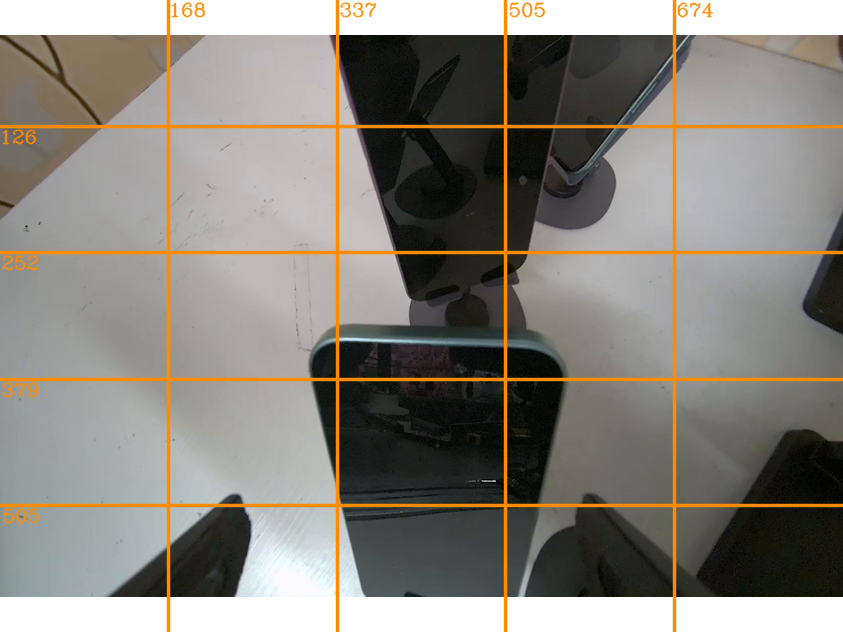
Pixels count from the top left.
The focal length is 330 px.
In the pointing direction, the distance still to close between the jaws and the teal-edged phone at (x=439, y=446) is 1.5 cm.
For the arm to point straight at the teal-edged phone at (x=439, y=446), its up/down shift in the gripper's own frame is 0.8 cm up.
